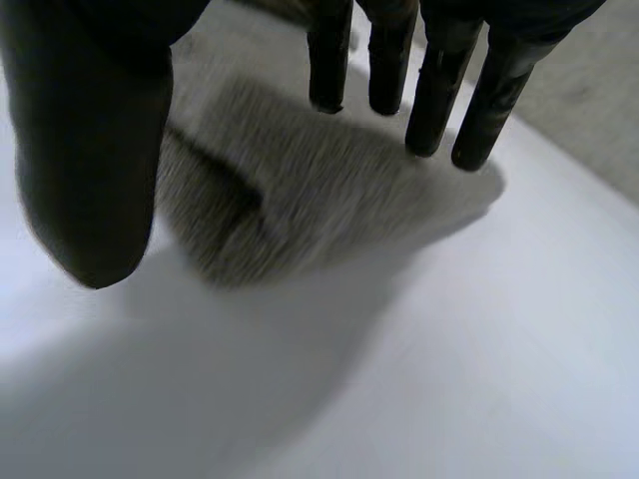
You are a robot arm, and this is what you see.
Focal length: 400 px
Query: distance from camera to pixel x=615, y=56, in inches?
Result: About 20.3 inches.
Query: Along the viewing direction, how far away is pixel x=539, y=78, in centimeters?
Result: I'd say 57.3 centimeters.
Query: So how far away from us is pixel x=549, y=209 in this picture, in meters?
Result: Its depth is about 0.440 meters.
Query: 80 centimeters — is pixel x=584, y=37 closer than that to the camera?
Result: yes
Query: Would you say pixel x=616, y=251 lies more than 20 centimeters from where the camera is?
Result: yes
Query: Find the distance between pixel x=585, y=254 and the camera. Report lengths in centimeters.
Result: Pixel x=585, y=254 sits about 40.6 centimeters away.
